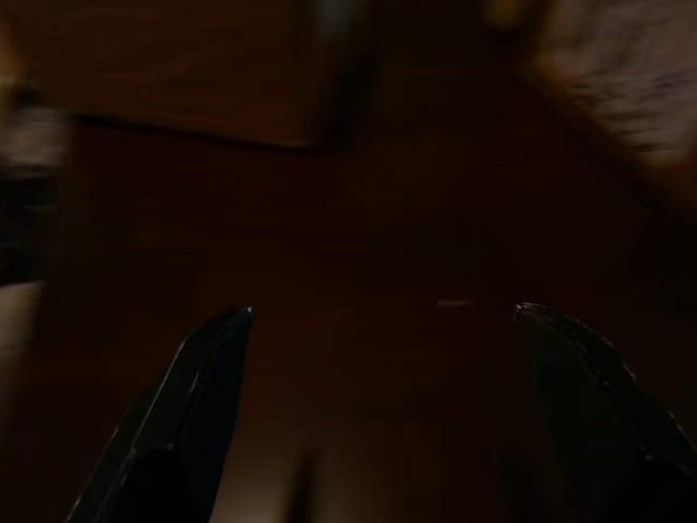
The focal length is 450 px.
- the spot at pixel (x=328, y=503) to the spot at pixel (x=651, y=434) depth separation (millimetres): 78
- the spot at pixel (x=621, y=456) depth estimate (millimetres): 69
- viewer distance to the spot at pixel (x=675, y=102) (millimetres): 277
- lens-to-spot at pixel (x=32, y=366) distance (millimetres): 176
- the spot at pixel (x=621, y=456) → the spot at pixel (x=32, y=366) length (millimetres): 203
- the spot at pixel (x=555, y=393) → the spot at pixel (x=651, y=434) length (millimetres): 23
